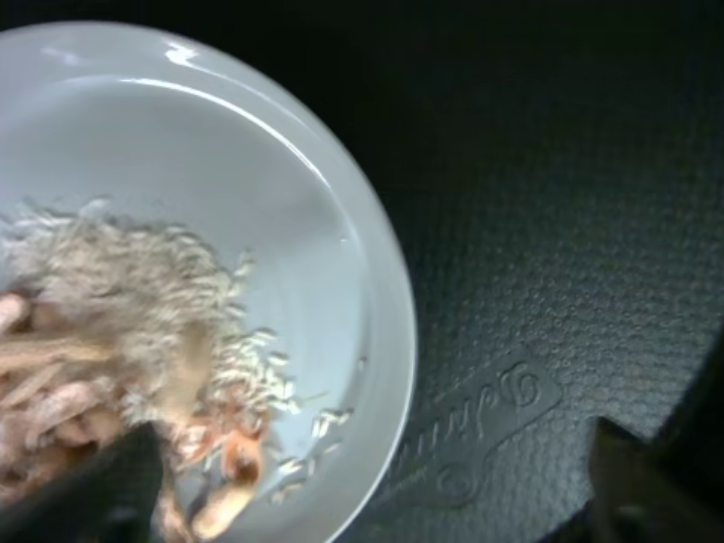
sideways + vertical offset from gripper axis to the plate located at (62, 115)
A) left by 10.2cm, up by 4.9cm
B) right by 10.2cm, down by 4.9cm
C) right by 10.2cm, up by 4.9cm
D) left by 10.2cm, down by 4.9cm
A
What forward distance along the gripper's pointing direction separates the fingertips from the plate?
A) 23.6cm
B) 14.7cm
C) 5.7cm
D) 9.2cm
D
